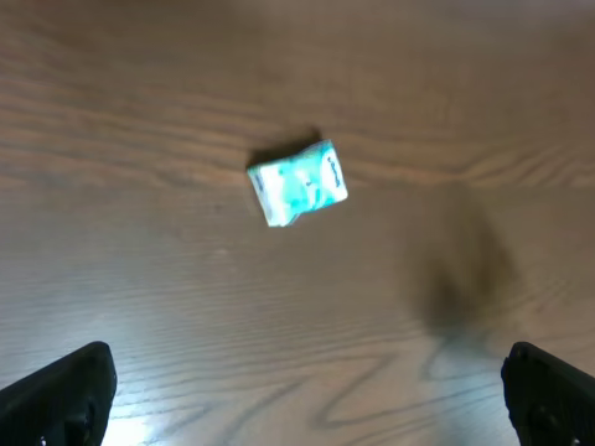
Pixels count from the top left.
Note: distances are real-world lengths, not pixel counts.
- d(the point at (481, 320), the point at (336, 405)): 223 mm
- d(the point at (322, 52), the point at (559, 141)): 404 mm
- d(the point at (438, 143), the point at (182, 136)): 279 mm
